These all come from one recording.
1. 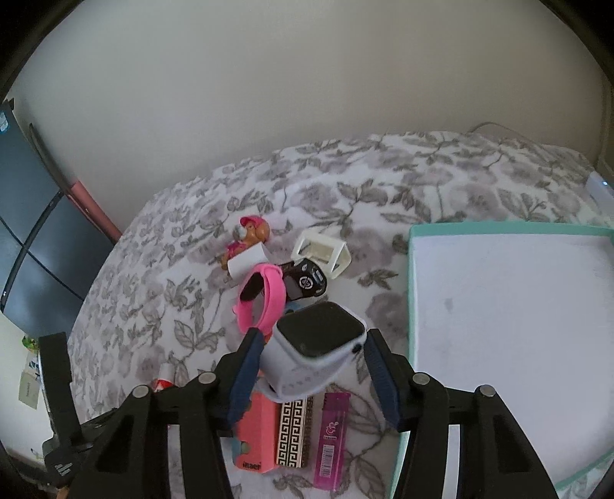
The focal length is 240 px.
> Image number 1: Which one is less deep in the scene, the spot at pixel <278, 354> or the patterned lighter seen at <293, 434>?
spot at pixel <278, 354>
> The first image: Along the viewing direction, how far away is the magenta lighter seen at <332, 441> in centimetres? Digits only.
13.6
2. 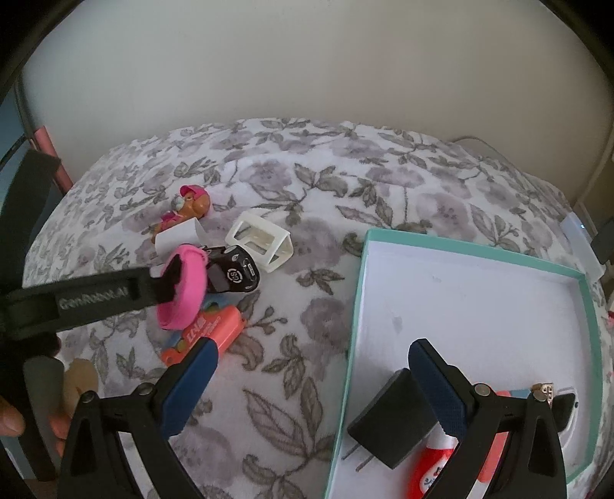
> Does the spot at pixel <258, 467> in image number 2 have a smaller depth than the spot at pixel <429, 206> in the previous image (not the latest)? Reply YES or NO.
YES.
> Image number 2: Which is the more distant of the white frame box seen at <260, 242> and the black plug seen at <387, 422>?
white frame box
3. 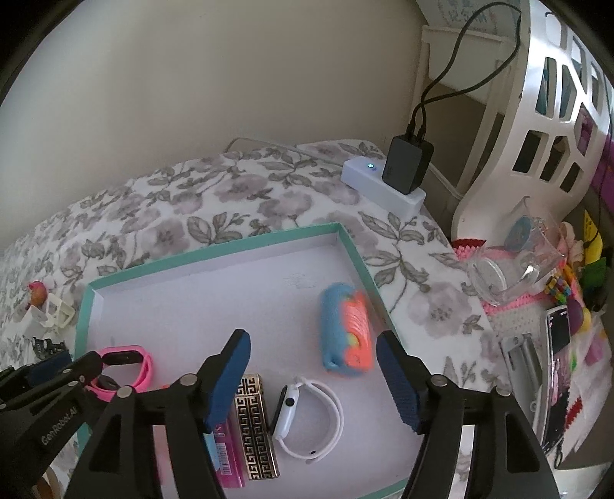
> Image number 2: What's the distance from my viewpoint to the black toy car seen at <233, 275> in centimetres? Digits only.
15.3
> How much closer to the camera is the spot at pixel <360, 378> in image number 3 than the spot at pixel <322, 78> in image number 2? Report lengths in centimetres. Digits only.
14.4
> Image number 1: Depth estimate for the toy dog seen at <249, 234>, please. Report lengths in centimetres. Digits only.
27.3
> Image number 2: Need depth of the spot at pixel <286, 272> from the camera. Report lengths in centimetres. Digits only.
19.7
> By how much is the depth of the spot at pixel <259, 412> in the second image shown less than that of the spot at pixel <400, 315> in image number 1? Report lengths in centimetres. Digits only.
4.7
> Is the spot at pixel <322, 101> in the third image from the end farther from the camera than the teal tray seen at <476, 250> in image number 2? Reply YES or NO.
YES.
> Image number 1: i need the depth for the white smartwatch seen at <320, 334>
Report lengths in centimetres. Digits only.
10.5
